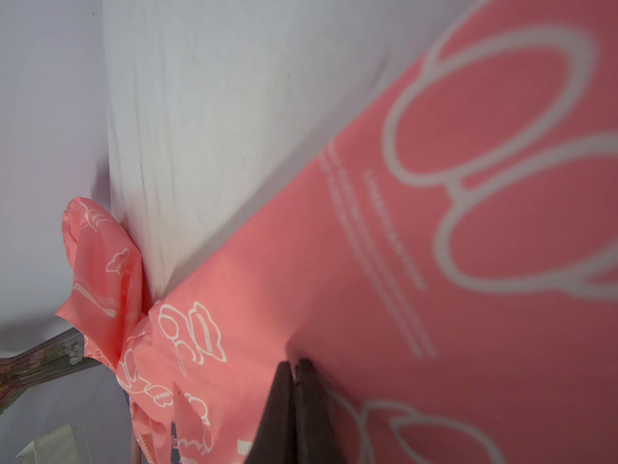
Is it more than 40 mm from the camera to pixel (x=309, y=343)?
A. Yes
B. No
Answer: A
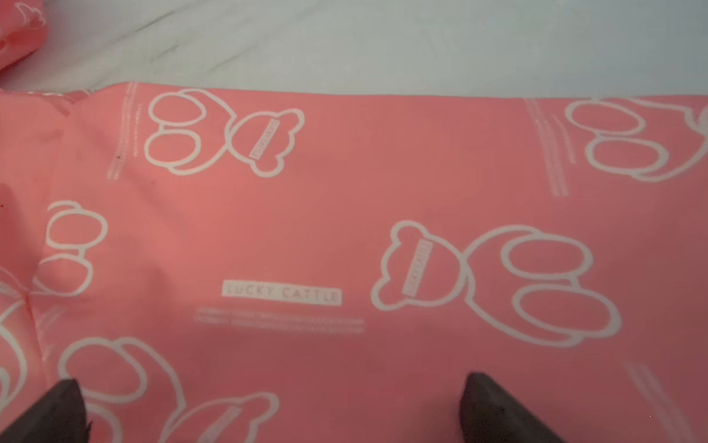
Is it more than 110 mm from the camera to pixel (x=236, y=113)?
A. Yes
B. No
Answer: A
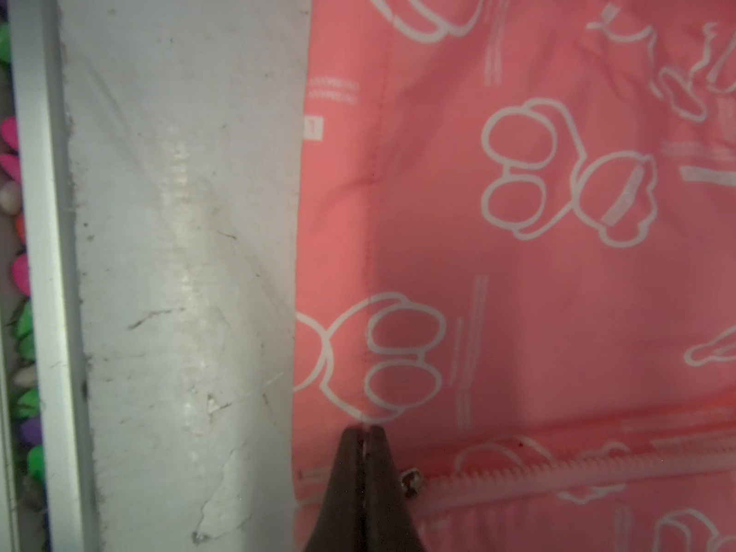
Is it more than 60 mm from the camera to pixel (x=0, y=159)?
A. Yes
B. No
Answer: A
